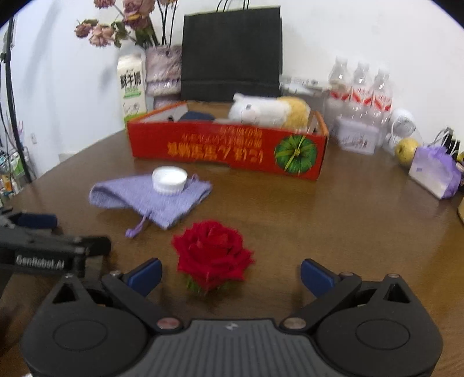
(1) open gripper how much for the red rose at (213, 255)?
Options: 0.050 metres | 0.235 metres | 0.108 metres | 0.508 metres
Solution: 0.050 metres
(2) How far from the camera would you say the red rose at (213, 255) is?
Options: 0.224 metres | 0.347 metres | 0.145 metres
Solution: 0.145 metres
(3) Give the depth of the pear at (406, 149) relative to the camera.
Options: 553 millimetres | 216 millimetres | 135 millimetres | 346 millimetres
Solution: 346 millimetres
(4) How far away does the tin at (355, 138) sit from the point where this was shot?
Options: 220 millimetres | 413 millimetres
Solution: 413 millimetres
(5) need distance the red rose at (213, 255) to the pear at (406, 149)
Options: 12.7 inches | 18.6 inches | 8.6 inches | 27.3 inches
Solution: 18.6 inches
